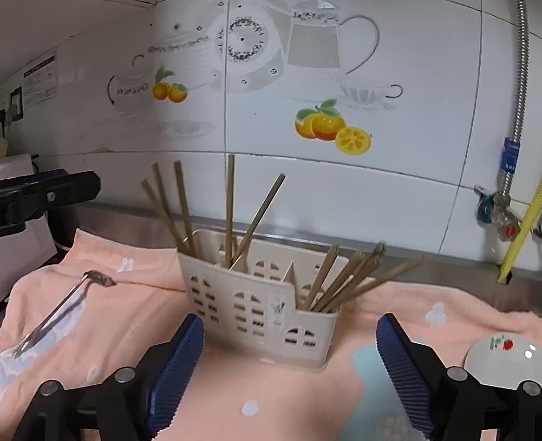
**If you measured straight from the point at (118, 393) to the point at (156, 286) with a ruler, what would you get?
A) 292.8 cm
B) 42.8 cm
C) 81.3 cm
D) 154.3 cm**
B

**What depth would a depth sensor at the camera report for the point at (326, 382)?
A) 31.4 cm
B) 15.6 cm
C) 3.8 cm
D) 7.7 cm**
A

**how far between the point at (117, 312) and the point at (326, 382)
A) 13.2 cm
B) 33.9 cm
C) 21.2 cm
D) 8.3 cm**
B

**Along the viewing direction, how far away is the point at (118, 393)?
A) 6.4 cm
B) 4.1 cm
C) 2.6 cm**
A

**Which is further off, the point at (156, 286) or the point at (222, 23)?
A) the point at (156, 286)
B) the point at (222, 23)**
A

**hey which is further back, the point at (181, 250) or the point at (117, 312)
A) the point at (181, 250)
B) the point at (117, 312)**
B

**Determine whether the point at (243, 85) is positioned at a distance of less than 27 cm from the camera.
A) No
B) Yes**
A

**what's the real distance the point at (181, 250) to the point at (222, 23)
A) 52.7 cm
B) 30.4 cm
C) 91.5 cm**
B

